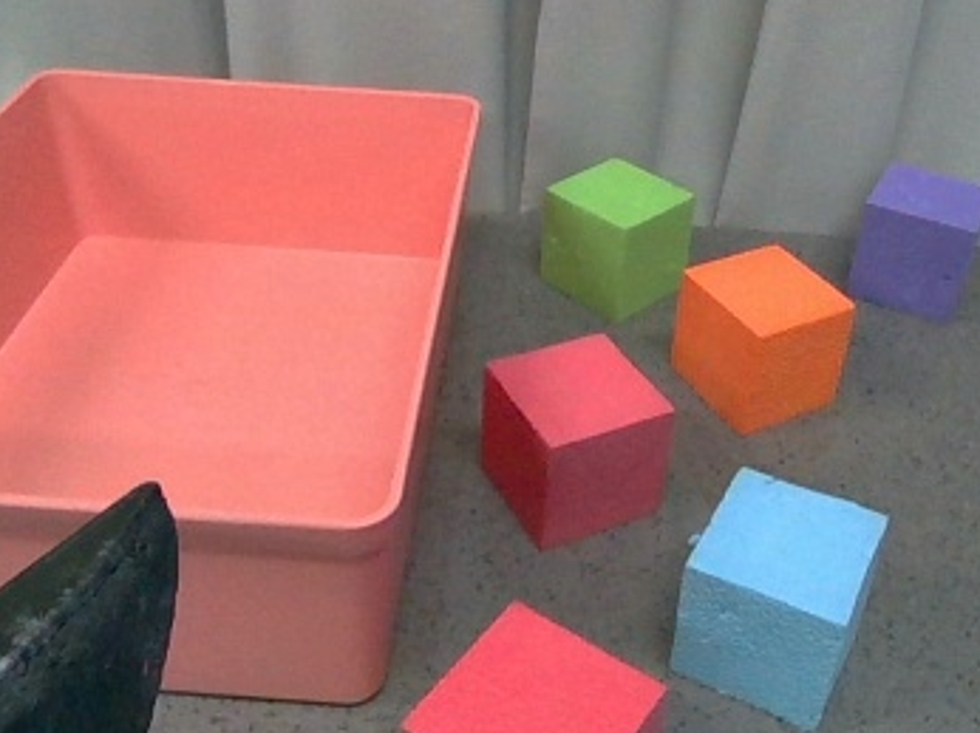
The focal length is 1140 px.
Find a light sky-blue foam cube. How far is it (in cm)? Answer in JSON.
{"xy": [780, 567], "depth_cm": 39.6}
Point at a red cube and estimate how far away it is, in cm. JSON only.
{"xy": [579, 425], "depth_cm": 45.7}
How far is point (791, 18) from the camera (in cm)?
63.3
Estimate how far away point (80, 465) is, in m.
0.502
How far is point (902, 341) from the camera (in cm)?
62.8
